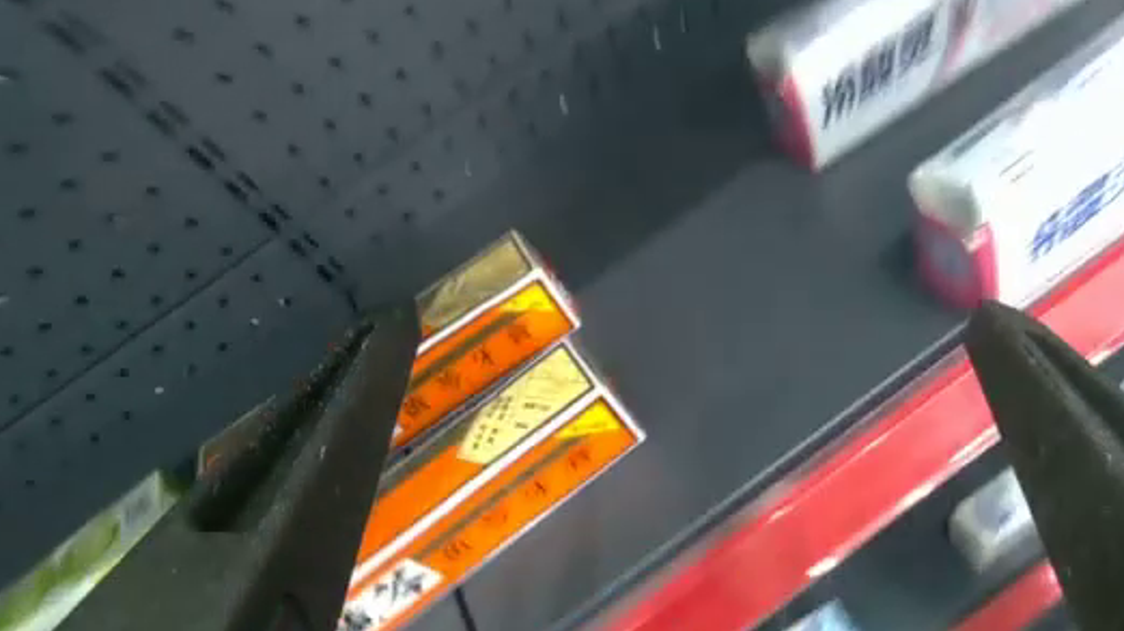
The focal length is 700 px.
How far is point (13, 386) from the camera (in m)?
0.390
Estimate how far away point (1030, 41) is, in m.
0.357
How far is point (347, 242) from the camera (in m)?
0.435
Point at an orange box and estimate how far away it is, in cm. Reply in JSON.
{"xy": [492, 472], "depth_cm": 27.4}
